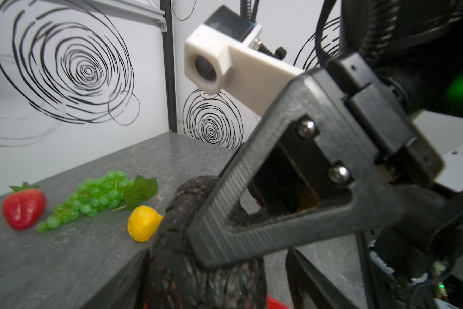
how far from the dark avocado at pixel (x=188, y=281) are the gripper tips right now 3.2 cm
